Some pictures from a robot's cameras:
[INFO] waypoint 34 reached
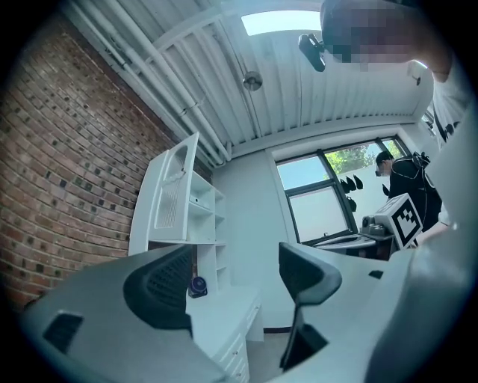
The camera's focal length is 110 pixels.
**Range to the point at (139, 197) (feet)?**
2.3 feet

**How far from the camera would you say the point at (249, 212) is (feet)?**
5.5 feet

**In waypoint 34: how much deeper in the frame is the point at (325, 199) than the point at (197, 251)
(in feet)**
1.6 feet

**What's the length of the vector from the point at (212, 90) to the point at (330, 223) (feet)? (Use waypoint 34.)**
8.7 feet

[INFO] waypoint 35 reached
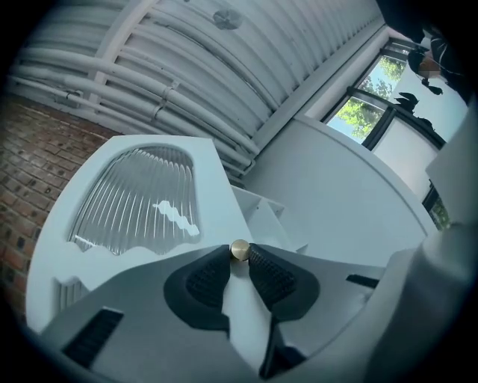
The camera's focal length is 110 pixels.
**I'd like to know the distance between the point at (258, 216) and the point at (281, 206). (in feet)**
0.9 feet

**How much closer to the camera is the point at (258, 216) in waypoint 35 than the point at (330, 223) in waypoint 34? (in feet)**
2.6 feet

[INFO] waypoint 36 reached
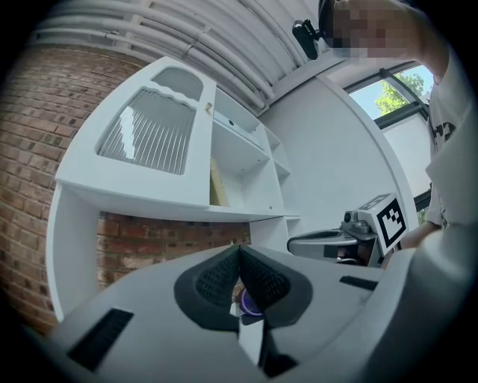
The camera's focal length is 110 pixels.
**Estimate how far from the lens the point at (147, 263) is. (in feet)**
1.1 feet

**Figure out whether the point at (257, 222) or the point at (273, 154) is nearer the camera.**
the point at (257, 222)

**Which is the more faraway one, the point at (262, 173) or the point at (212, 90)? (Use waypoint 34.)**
the point at (262, 173)

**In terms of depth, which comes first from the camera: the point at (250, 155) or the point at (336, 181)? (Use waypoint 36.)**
the point at (250, 155)

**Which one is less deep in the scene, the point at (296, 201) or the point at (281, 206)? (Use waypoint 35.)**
the point at (281, 206)

